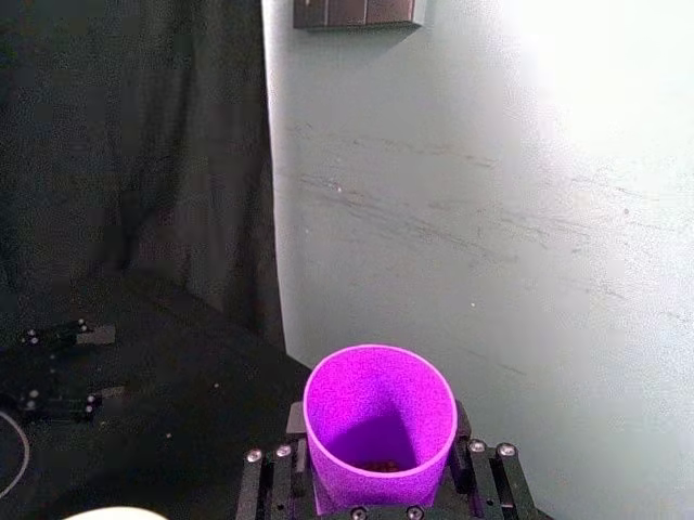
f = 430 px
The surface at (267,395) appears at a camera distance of 54.1 cm.
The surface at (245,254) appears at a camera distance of 94.8 cm.
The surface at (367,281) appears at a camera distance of 88.0 cm.
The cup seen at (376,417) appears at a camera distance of 16.1 cm.
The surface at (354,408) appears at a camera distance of 16.0 cm.
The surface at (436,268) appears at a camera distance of 76.4 cm.
